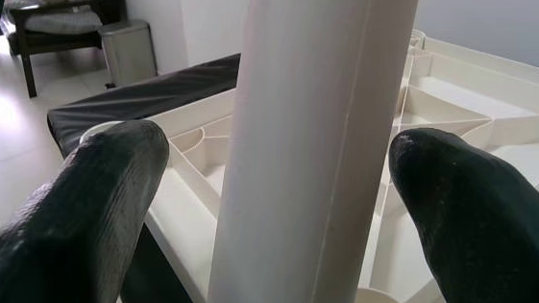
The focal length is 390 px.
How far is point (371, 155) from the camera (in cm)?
8.6
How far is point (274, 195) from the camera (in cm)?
8.4
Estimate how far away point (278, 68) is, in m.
0.083
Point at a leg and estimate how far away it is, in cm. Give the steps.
Position in the image: (317, 124)
Edge pixels: (235, 101), (392, 123)
Size in the image = √((392 - 235)² + (123 - 101)²) = 159 px
True size ≈ 3.6 cm
Depth = focal length · true size / size in the image = 390 · 3.6 / 159 = 8.8 cm
